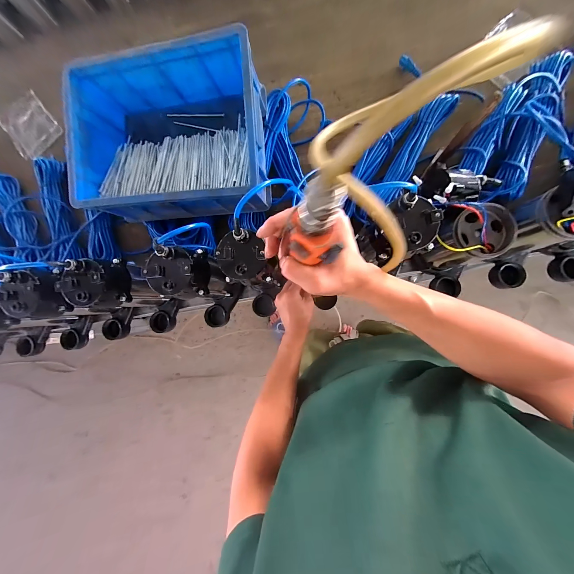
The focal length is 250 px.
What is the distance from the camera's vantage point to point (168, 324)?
24.22 inches

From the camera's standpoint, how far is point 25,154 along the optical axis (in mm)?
767

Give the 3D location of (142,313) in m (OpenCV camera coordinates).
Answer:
(-0.400, 0.072, 0.679)

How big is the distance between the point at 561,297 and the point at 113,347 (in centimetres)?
254.6

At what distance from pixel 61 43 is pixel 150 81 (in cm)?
72.3

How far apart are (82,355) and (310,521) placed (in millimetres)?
1732

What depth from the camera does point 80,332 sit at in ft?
2.105

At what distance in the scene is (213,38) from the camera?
0.468 m

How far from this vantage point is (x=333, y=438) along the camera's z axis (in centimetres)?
29.6

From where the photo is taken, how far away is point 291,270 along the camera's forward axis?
0.811ft

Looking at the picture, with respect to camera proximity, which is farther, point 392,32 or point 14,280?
point 392,32

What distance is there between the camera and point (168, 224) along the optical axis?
2.109 ft

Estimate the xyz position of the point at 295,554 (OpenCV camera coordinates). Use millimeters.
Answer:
(7, 231, 212)

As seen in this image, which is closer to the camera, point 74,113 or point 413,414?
point 413,414

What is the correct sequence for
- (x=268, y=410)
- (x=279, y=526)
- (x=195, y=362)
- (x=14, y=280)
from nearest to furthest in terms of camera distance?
(x=279, y=526) → (x=268, y=410) → (x=14, y=280) → (x=195, y=362)

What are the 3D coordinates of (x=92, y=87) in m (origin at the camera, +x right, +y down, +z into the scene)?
(-0.460, -0.473, 0.582)

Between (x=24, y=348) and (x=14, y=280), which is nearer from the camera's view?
(x=14, y=280)

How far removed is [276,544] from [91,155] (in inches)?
30.03

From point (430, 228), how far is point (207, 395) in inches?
65.74

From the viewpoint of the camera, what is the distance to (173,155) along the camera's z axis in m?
0.588

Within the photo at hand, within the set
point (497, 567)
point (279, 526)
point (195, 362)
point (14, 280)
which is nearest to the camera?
point (497, 567)

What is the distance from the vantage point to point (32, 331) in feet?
2.184

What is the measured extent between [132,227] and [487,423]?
2.899 feet
